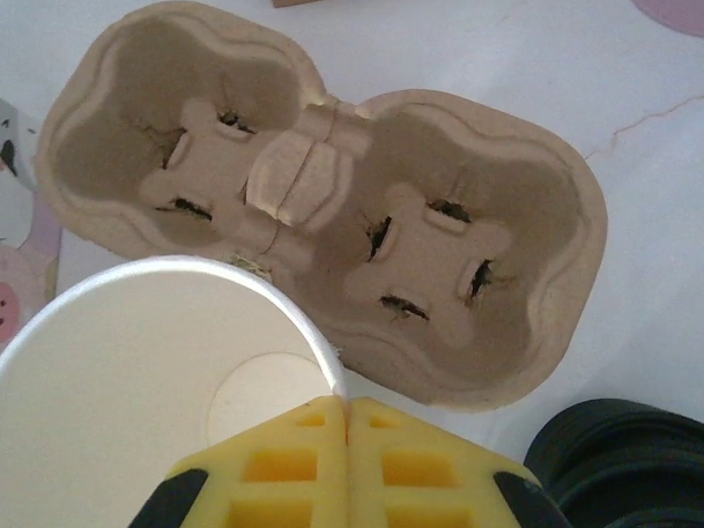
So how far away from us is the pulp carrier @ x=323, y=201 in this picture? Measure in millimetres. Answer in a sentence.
From the viewpoint of this photo, the pulp carrier @ x=323, y=201 is 167 mm away.

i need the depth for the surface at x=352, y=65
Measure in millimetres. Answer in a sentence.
The surface at x=352, y=65 has a depth from the camera of 264 mm.

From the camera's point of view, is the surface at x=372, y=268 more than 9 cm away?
Yes.

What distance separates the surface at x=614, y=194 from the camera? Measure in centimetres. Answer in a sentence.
Seen from the camera, the surface at x=614, y=194 lies at a depth of 23.8 cm.

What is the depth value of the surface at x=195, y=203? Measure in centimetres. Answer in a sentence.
The range from the camera to the surface at x=195, y=203 is 21.3 cm.

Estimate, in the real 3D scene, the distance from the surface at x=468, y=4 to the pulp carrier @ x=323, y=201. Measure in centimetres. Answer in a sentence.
The segment joining the surface at x=468, y=4 and the pulp carrier @ x=323, y=201 has a length of 18.1 cm.

